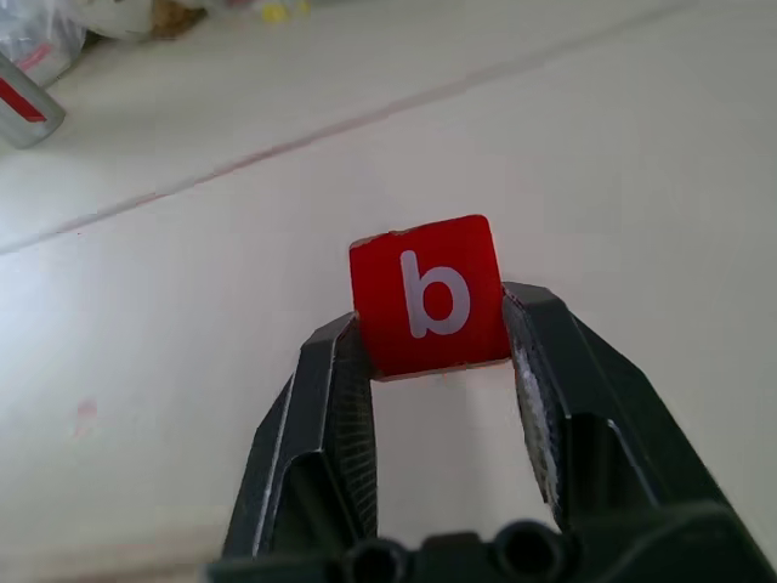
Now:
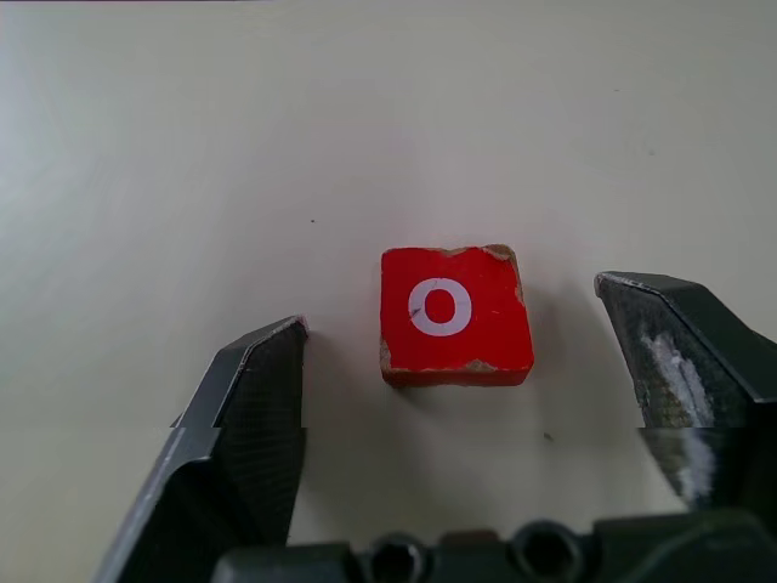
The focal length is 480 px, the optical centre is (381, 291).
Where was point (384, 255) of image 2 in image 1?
moved
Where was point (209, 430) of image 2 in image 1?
on the gripper
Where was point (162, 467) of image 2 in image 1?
on the gripper
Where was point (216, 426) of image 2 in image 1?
on the gripper
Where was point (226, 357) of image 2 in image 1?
on the gripper
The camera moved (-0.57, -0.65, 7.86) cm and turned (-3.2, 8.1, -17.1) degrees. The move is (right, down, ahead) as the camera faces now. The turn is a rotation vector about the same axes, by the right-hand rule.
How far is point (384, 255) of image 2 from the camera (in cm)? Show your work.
Match in image 1: it moved, so can't triangulate
Depth by eye ≈ 10.9 cm
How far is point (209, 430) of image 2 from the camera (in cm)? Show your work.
Match in image 1: it moves with the camera, so can't triangulate
Depth by eye ≈ 6.6 cm
